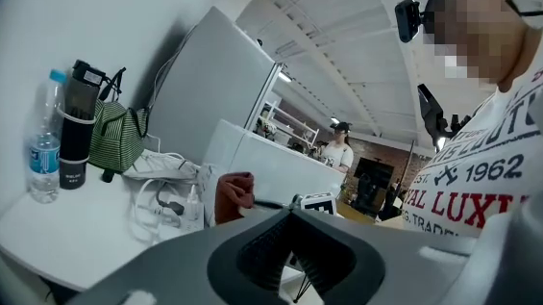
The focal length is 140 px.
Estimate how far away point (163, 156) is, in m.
0.515
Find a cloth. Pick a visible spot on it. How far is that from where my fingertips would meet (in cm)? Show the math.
Where the fingertips would meet: at (297, 208), depth ≈ 11.0 cm
Cloth: at (232, 194), depth ≈ 23.2 cm
Forward = object depth - fingertip depth = 23.2 - 11.0 = 12.2 cm
Right of the fingertips ≈ -10.3 cm
Down from the fingertips ≈ 3.8 cm
Straight-line distance = sqrt(forward^2 + right^2 + down^2) = sqrt(12.2^2 + (-10.3)^2 + 3.8^2) = 16.4 cm
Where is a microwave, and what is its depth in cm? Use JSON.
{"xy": [259, 167], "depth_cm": 31.8}
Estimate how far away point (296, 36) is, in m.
2.211
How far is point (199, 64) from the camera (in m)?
0.581
